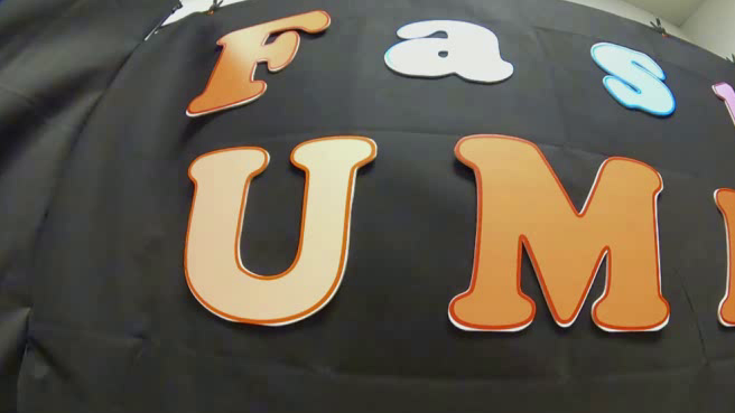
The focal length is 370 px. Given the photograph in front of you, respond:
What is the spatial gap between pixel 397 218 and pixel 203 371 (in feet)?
1.296

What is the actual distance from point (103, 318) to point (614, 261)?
0.864 meters

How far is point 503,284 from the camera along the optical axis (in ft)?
1.448

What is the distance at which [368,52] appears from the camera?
0.677 m

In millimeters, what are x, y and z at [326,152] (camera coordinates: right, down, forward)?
(-64, -98, 561)

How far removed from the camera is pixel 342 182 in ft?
1.745

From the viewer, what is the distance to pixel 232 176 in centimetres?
57.4

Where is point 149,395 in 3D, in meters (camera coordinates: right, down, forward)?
(-0.386, 0.334, 0.447)

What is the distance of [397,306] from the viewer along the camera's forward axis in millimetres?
454

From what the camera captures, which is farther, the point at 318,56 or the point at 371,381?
the point at 318,56

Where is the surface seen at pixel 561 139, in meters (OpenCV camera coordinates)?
(0.316, -0.145, 0.532)

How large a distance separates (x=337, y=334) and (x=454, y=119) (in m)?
0.421

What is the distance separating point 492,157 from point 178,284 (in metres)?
0.546

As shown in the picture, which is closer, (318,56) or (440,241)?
(440,241)

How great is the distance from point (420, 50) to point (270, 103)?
311 mm

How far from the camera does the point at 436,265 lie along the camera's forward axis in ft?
1.533

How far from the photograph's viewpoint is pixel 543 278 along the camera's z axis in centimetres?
43.8

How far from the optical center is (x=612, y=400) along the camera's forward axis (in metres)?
0.360

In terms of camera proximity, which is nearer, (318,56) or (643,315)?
(643,315)

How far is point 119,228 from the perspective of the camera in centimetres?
57.5

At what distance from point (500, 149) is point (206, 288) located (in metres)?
0.512
